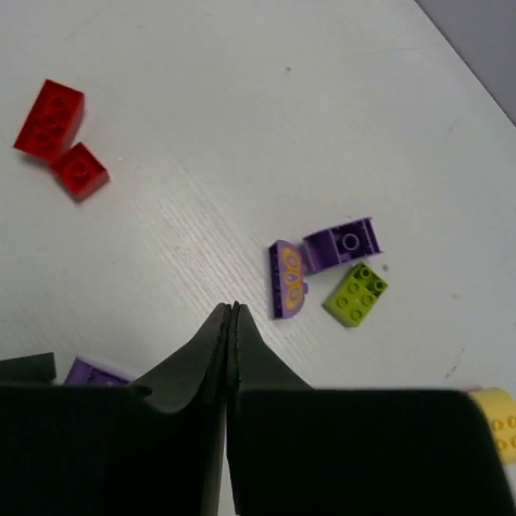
### Working up from the photo's lower edge, would the yellow lego at pixel <502, 412> be met later than the purple lego at pixel <289, 288>?
A. no
B. yes
A

### Which side of the photo, top or bottom, should a crop start from so that the yellow lego at pixel <502, 412> disappears before the lime green lego at pixel <352, 299>?
A. top
B. bottom
B

### Mirror the photo across its vertical centre line. From the yellow lego at pixel <502, 412>, which way is the purple lego at pixel <289, 288> now, left or right?
A. right
B. left
A

### Which of the two gets the smaller horizontal pixel coordinate, the yellow lego at pixel <502, 412> or the purple lego at pixel <289, 288>?
A. the yellow lego
B. the purple lego
B

### Suppose the lens faces north horizontally: is the lime green lego at pixel <352, 299> more to the west or east of the image centre?
A. west
B. east
B

